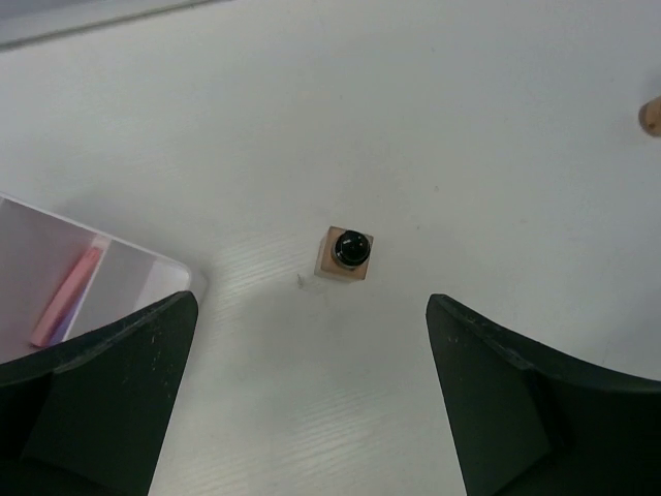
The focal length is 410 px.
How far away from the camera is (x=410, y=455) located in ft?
1.075

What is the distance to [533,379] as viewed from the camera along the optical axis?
7.4 cm

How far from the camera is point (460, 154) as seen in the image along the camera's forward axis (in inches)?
14.18

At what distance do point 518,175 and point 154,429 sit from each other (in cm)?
35.7

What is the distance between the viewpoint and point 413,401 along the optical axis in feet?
1.092

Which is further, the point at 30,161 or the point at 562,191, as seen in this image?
the point at 562,191

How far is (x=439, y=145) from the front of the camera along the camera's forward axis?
0.359 m

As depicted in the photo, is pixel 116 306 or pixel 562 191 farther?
pixel 562 191

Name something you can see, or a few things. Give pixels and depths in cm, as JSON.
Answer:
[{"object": "bottle", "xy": [348, 254], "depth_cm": 24.7}, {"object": "box", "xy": [124, 271], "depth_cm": 26.7}, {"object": "pink stick", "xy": [67, 300], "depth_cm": 29.1}]

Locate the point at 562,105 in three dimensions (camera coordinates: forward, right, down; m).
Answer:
(0.376, 0.222, -0.140)

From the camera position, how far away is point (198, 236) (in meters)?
0.329

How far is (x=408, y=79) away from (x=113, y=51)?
25.7 centimetres

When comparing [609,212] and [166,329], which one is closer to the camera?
[166,329]

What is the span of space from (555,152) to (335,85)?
0.212 m

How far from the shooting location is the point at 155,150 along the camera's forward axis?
0.333 metres

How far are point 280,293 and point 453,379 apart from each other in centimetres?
22.5

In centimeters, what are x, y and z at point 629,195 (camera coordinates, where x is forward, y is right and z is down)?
(37.3, 28.3, -5.5)

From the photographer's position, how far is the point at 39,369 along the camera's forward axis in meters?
0.076
